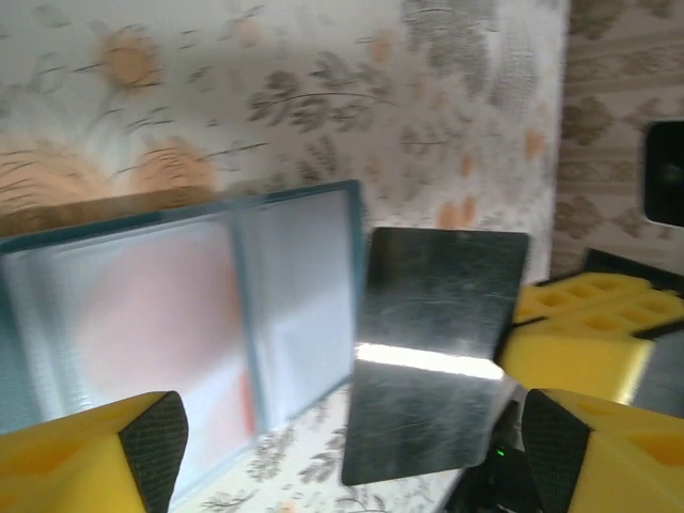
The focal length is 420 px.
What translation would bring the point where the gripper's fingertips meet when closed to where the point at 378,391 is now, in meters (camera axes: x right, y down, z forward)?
(0.008, 0.005, 0.027)

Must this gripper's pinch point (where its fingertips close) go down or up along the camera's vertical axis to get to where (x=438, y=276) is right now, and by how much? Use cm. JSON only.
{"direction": "up", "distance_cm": 2.9}

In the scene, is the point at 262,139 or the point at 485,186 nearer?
the point at 262,139

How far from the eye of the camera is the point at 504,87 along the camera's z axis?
0.378m

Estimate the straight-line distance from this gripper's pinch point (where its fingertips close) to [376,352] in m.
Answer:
0.026

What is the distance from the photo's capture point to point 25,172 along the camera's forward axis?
10.8 centimetres

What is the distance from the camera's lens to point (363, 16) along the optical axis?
0.208 m

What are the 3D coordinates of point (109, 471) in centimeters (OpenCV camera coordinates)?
(-3.8, 3.5, 6.6)

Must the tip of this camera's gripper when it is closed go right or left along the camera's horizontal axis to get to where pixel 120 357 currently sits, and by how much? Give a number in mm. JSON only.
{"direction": "left", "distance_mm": 70}

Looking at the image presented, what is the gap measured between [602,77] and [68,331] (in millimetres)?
680

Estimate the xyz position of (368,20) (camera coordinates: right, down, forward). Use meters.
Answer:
(0.012, -0.121, 0.212)

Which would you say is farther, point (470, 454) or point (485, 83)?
point (485, 83)

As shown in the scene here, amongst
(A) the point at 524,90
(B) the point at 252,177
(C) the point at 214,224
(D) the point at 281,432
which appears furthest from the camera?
(A) the point at 524,90

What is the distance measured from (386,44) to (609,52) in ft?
1.628

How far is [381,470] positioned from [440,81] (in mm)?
245

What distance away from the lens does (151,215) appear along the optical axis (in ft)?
0.426

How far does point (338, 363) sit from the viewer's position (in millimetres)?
217

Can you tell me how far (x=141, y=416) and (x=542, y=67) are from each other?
52.8 cm

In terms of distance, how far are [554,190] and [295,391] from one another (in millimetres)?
528

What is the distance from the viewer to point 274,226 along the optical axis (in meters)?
0.170

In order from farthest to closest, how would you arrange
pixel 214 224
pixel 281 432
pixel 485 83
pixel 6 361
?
pixel 485 83 > pixel 281 432 > pixel 214 224 > pixel 6 361

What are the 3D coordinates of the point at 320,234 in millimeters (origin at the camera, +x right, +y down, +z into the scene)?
(-12, -10, 193)

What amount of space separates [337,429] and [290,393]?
0.062 meters

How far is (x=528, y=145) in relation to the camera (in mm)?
459

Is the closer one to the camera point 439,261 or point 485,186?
point 439,261

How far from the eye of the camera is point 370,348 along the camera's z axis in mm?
117

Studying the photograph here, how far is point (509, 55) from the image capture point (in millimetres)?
378
